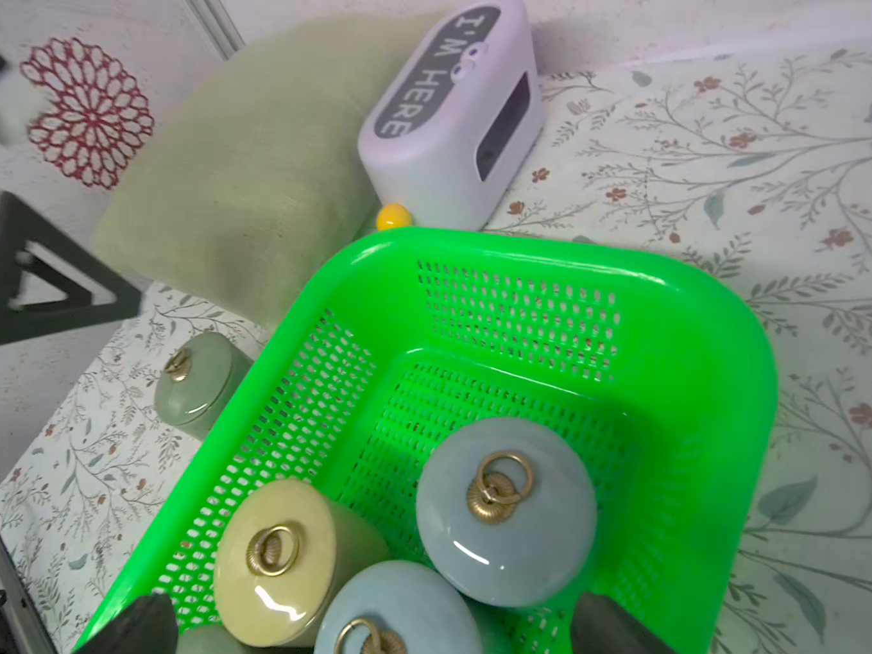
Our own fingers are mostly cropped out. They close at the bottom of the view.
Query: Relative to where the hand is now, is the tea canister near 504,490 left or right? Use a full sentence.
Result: To reach the tea canister near 504,490, the hand has to go right.
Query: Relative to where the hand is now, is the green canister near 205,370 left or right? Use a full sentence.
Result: To reach the green canister near 205,370, the hand has to go left.
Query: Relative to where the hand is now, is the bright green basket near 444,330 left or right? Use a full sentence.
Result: To reach the bright green basket near 444,330, the hand has to go right.
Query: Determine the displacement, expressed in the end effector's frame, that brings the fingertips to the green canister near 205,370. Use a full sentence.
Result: Using the gripper's own axes, the move from the fingertips to the green canister near 205,370 is 5.4 inches left, 2.4 inches down and 9.8 inches forward.
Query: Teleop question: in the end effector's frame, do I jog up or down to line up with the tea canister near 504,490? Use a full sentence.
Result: To aim directly at the tea canister near 504,490, the end effector must shift, in its own frame, down.
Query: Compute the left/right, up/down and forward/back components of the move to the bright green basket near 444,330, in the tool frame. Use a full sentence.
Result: Using the gripper's own axes, the move from the fingertips to the bright green basket near 444,330 is 2.1 inches right, 1.3 inches down and 10.1 inches forward.
